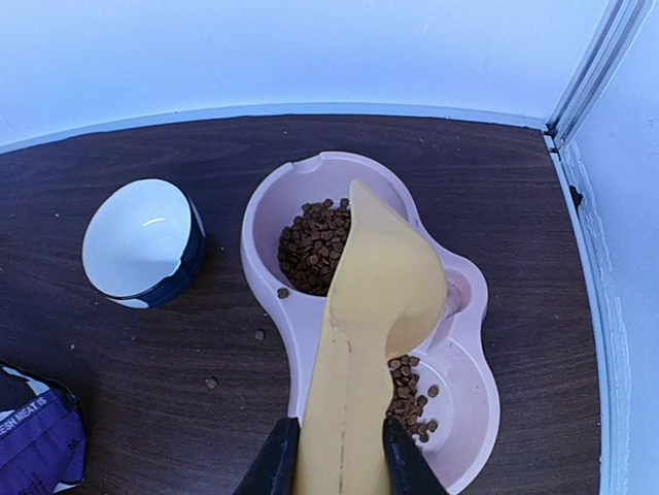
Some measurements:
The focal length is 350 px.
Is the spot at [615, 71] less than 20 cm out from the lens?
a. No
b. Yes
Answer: a
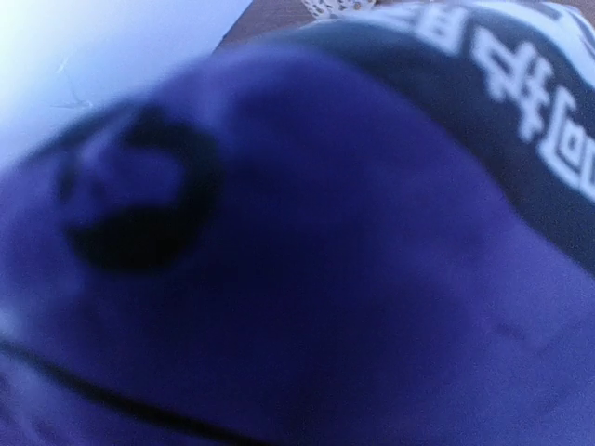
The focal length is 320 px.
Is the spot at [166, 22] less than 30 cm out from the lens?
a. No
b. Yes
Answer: a
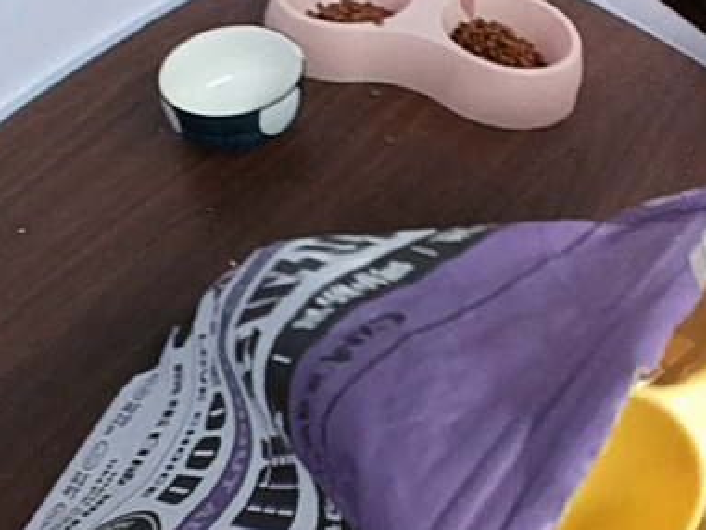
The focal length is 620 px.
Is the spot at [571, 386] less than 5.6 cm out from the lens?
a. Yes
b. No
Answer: b
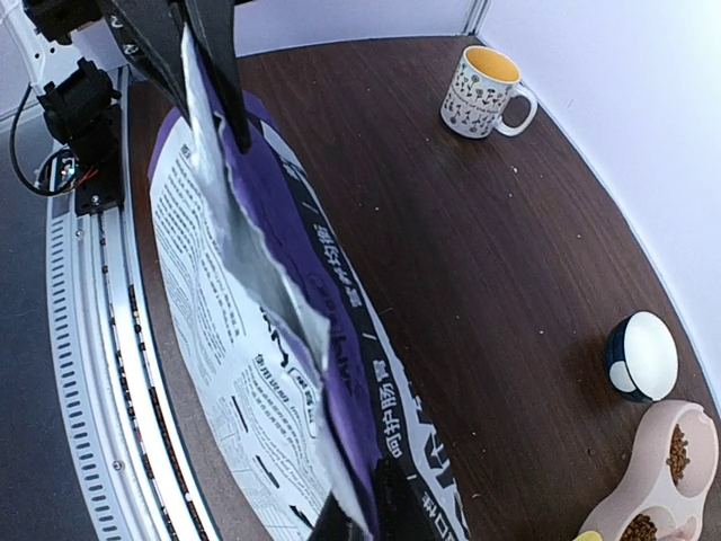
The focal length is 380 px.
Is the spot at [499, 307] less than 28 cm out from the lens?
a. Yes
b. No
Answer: b
